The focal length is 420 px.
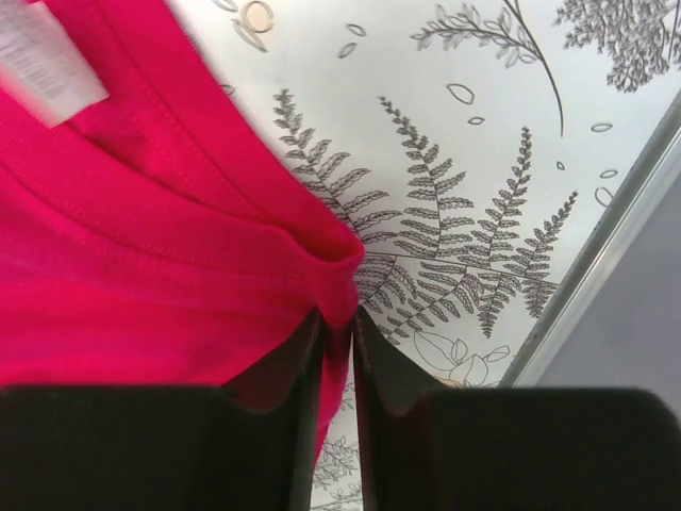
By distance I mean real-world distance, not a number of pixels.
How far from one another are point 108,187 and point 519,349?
0.161 metres

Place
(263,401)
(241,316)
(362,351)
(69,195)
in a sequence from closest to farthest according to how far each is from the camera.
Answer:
(263,401), (362,351), (69,195), (241,316)

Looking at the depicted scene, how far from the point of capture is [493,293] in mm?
154

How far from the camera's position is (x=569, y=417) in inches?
1.27

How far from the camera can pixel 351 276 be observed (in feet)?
0.458

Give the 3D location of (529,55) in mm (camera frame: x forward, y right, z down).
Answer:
(115, 52, -57)

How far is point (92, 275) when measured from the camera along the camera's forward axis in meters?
0.139

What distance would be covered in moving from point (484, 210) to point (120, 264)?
12.2cm

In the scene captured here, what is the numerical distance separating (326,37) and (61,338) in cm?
14.2

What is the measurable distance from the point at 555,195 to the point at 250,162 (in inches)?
3.87

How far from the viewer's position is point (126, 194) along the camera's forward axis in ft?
0.423

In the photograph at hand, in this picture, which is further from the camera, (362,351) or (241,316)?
(241,316)

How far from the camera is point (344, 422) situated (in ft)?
0.618

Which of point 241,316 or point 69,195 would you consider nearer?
point 69,195

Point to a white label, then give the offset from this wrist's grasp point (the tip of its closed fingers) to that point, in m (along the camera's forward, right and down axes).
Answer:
(48, 64), offset (-0.049, -0.070, -0.067)

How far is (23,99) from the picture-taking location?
0.338 ft

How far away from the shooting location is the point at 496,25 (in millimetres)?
111

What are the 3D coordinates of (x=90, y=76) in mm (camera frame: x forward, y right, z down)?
(108, -65, -48)
